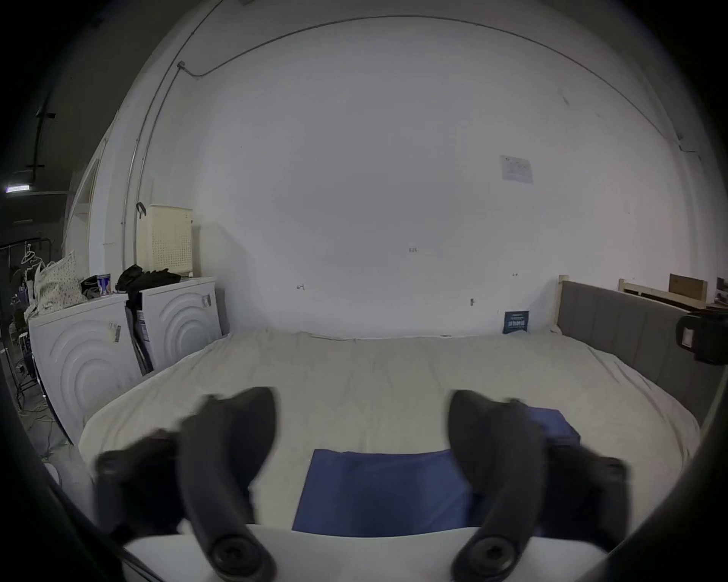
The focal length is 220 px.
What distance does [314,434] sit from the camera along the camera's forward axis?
445mm

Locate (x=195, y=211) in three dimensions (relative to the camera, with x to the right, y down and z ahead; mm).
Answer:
(-1338, -637, 1298)

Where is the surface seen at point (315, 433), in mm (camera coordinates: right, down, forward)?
(-120, 346, 447)

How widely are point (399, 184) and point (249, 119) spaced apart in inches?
49.38

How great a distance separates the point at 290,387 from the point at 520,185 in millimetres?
1537

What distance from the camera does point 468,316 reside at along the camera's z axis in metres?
1.129

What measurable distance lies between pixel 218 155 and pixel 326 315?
1.502 meters

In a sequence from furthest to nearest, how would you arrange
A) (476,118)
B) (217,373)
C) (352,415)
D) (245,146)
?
(245,146), (476,118), (217,373), (352,415)

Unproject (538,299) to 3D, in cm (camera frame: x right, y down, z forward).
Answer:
(106.8, 4.6, 104.6)

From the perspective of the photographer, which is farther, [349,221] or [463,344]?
[349,221]

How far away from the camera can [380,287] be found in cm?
117.6

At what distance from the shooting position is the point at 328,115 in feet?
3.436

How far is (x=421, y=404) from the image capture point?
1.811 feet

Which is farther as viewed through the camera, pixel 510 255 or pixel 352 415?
pixel 510 255

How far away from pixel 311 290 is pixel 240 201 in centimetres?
80.7

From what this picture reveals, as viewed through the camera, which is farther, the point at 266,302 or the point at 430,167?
the point at 266,302

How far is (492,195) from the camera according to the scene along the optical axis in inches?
39.58

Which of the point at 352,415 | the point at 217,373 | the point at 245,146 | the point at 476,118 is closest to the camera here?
the point at 352,415

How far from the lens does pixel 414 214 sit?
42.93 inches

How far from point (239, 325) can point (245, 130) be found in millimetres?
1440

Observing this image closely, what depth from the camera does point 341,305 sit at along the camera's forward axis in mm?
1224

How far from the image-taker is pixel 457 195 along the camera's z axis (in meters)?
1.038

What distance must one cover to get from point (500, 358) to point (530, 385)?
235mm
